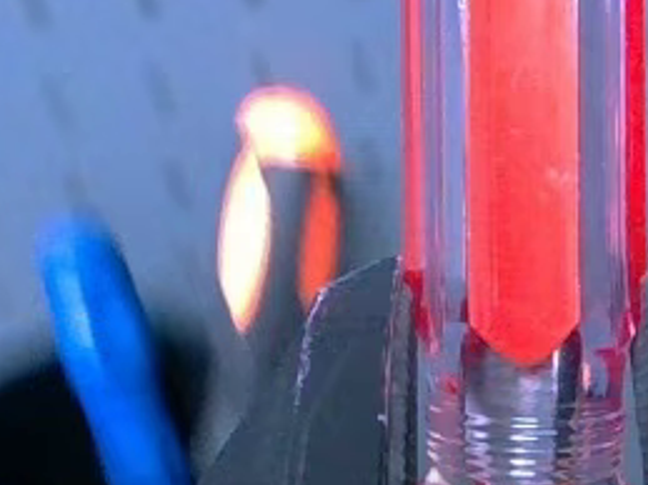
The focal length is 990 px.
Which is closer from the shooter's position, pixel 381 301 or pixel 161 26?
pixel 381 301

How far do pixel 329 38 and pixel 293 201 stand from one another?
0.190 ft

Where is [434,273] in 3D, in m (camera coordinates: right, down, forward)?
(0.010, 0.003, 0.091)

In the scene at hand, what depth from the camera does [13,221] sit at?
0.27m

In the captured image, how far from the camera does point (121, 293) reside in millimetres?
211

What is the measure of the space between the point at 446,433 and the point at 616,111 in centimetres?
3.3

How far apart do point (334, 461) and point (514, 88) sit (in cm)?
3.6

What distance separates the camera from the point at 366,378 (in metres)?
0.08

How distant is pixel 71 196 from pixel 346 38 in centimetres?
8.4

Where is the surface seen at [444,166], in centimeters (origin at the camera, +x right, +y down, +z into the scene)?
(1.1, -0.7, 8.8)

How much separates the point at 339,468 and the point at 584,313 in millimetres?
30

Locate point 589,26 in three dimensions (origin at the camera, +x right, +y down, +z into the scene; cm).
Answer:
(2.3, -1.9, 8.2)

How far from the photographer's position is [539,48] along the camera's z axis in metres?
0.08

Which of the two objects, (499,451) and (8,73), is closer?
(499,451)

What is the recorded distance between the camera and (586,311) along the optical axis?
8.7 cm

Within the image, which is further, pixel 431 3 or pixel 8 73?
pixel 8 73

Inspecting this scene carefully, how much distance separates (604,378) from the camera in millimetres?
88

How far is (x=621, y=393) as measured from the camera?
90mm

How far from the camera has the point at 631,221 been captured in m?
0.09

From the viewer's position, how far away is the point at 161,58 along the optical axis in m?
0.25
